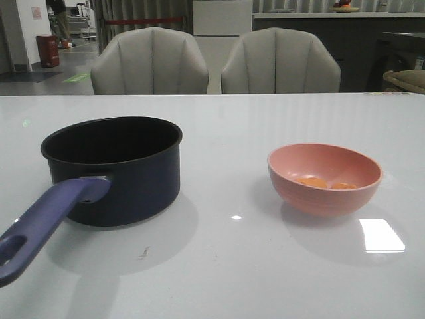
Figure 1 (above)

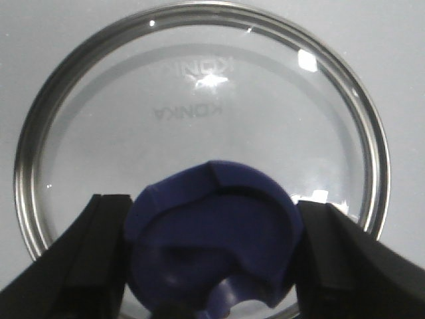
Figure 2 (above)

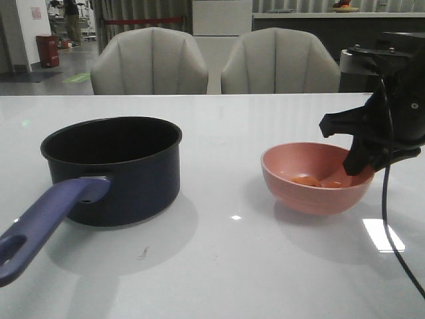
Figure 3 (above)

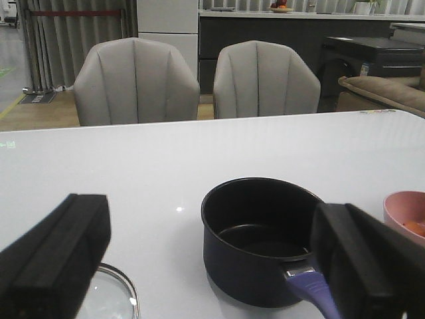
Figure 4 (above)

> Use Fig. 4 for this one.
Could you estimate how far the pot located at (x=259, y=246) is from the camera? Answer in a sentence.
Along the camera's viewing axis, the pot located at (x=259, y=246) is 482 mm out.
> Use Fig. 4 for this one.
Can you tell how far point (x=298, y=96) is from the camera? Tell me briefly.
The camera depth at point (x=298, y=96) is 1417 mm.
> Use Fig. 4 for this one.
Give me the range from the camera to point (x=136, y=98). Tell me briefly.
Point (x=136, y=98) appears at a camera distance of 1365 mm.
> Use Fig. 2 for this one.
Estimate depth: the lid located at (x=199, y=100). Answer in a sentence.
The distance between the lens and the lid located at (x=199, y=100) is 162 mm.
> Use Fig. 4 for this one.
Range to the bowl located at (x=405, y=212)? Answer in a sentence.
The camera is separated from the bowl located at (x=405, y=212) by 525 mm.
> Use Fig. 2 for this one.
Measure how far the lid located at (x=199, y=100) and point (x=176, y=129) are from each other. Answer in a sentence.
A string stretched from the lid located at (x=199, y=100) to point (x=176, y=129) would measure 19 mm.
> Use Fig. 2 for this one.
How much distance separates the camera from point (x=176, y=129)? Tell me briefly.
The depth of point (x=176, y=129) is 163 mm.
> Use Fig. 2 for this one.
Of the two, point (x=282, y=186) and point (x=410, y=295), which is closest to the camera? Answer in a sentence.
Of point (x=282, y=186) and point (x=410, y=295), the shallower in depth is point (x=410, y=295).
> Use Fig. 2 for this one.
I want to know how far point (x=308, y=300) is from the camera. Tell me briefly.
The camera's distance to point (x=308, y=300) comes out to 83 mm.
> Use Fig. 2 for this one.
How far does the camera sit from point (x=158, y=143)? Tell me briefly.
In camera coordinates, point (x=158, y=143) has a depth of 164 mm.
